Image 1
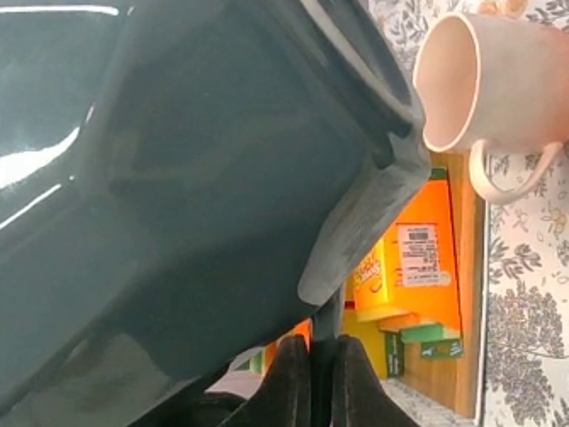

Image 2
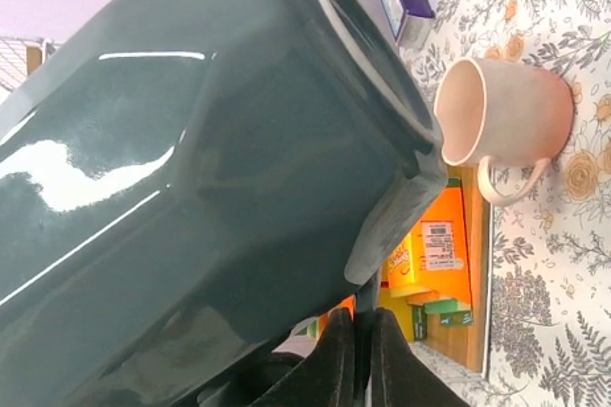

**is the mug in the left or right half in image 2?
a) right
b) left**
a)

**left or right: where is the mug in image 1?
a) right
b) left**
a)

